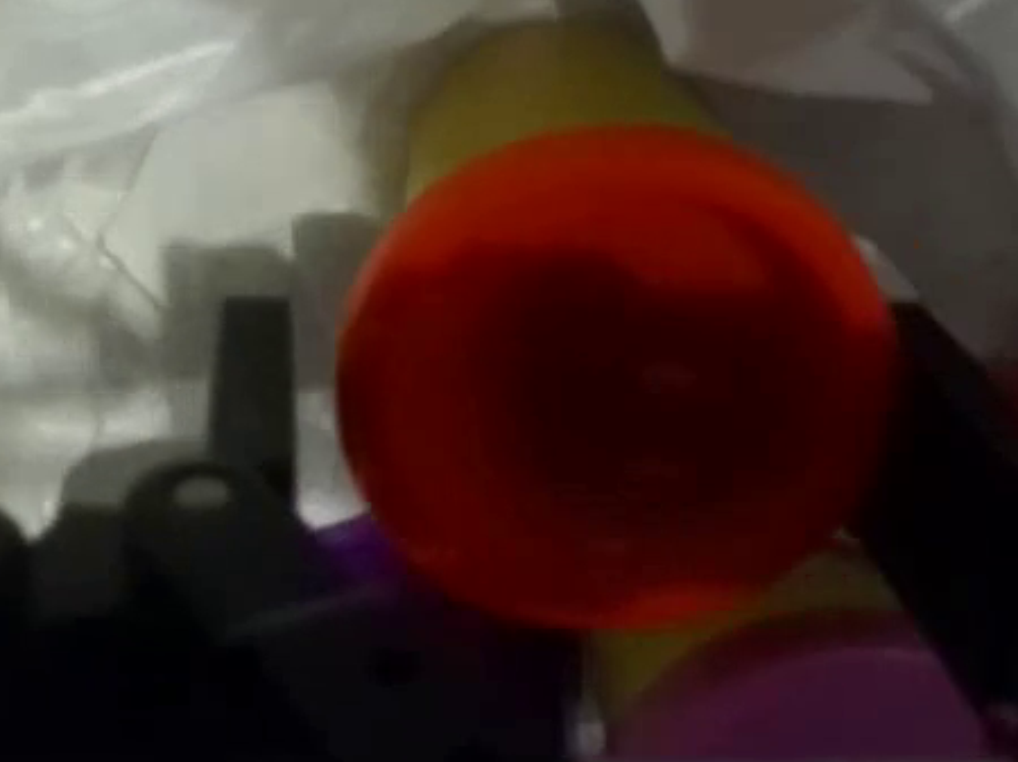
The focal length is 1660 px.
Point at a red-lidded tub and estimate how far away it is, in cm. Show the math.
Location: (600, 328)
Edges: (396, 543), (770, 165)
Apparent size = sqrt((770 - 396)^2 + (543 - 165)^2) = 532 px
Physical size: about 4.8 cm
Depth = focal length * physical size / apparent size = 1660 * 4.8 / 532 = 15.0 cm
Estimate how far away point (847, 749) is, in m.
0.173
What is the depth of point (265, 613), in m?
0.102
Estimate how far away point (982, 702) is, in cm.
13.6
